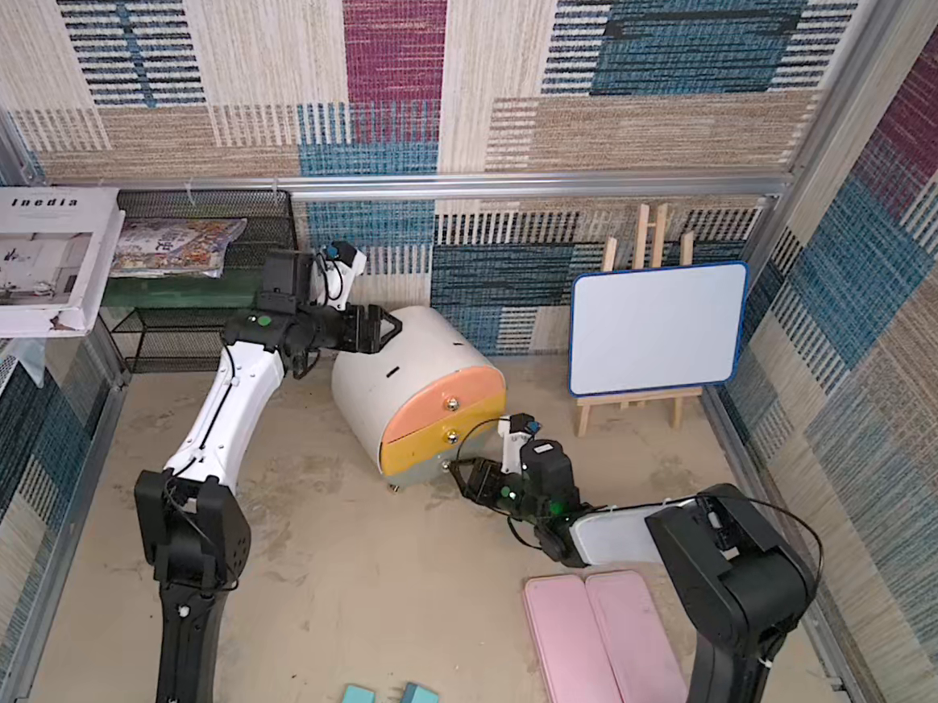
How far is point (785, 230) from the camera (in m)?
1.011
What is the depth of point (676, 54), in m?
0.832
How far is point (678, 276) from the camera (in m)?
1.027
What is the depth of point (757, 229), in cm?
104.1
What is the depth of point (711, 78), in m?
0.856
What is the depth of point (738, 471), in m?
1.090
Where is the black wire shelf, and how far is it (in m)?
(152, 339), 1.205 m
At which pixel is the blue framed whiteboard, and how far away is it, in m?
(673, 324), 1.024 m
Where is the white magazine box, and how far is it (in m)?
(42, 255), 0.773 m
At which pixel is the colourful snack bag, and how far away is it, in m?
(147, 246), 0.857 m
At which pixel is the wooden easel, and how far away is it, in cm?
(659, 212), 96.7 cm
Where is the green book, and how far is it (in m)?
(156, 292), 0.952 m
